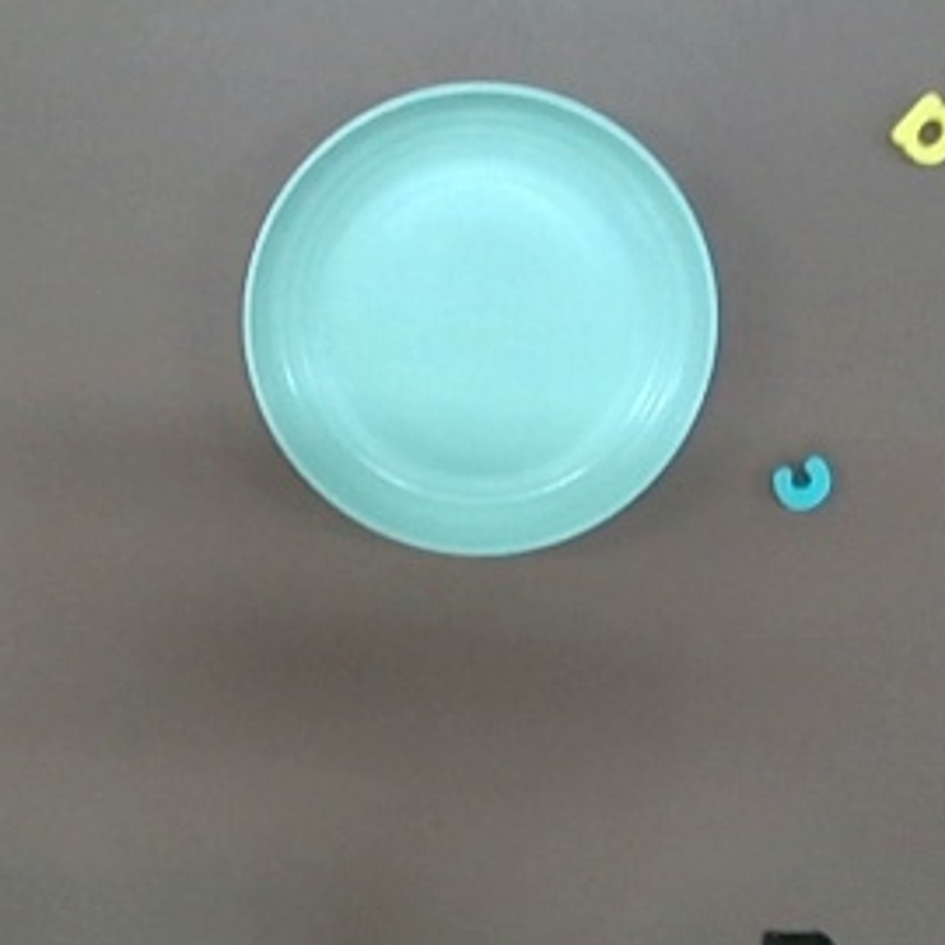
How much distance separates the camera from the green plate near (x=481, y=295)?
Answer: around 58.1 centimeters
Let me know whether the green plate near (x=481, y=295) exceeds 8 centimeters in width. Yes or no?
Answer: yes
